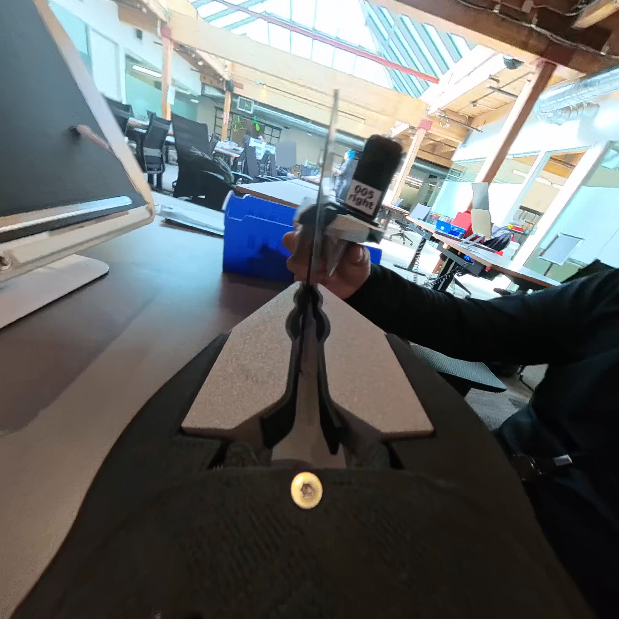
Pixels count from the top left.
distance from the spot at pixel column 353, row 13 to the thin dark sheet at column 323, row 187: 668.6 cm
distance from the spot at pixel column 591, row 170 to the spot at pixel column 439, row 67: 317.5 cm
distance from the spot at pixel column 353, row 263 to the spot at pixel column 158, row 247: 35.0 cm
